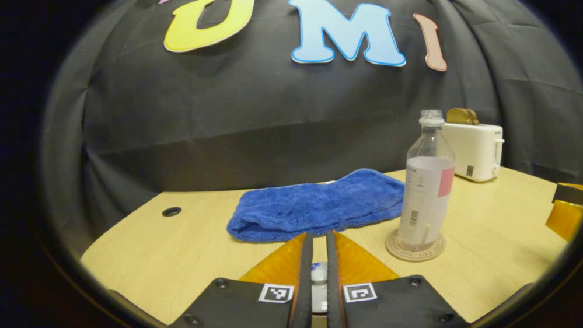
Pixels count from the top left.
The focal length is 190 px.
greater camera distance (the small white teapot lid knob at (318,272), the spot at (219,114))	the spot at (219,114)
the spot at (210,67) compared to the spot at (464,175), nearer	the spot at (464,175)
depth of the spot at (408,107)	19.5 inches
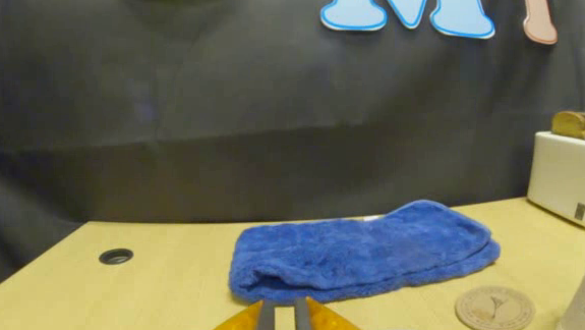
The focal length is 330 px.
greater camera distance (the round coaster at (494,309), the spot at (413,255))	the spot at (413,255)
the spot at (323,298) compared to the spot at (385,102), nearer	the spot at (323,298)
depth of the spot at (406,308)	12.6 inches
